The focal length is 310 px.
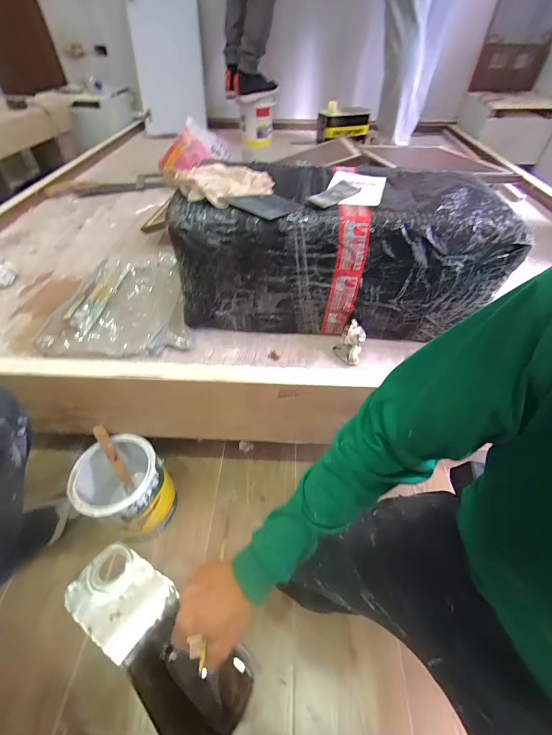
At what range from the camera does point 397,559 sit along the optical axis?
47.4cm

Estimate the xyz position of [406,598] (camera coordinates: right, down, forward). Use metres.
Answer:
(0.182, 0.323, 0.435)

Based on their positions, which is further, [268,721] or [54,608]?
[54,608]

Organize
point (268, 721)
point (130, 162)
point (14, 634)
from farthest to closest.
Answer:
point (130, 162), point (14, 634), point (268, 721)

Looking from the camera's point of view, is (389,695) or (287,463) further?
(287,463)

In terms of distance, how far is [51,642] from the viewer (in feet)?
1.992

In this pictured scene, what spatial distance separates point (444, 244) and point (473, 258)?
0.053 meters

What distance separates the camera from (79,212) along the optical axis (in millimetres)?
1070

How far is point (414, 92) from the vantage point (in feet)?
4.873

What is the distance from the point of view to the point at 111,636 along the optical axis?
41.9 centimetres

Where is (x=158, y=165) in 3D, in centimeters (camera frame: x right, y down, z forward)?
(-48.6, -83.8, 129.0)

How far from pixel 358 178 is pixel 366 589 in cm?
72.8

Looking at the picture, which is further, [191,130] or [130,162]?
[130,162]

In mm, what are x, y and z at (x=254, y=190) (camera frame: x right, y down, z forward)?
(-40, -327, 573)

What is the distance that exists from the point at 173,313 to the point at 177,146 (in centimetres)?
78.8

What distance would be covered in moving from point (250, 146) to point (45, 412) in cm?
171.4

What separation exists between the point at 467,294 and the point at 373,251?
0.186 metres

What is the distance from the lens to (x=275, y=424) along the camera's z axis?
2.054ft

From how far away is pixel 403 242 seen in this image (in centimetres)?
49.5

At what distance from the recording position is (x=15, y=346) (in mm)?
638

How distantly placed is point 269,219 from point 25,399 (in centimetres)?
55.2

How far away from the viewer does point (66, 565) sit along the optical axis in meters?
0.680

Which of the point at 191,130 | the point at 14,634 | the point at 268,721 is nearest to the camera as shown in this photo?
the point at 268,721
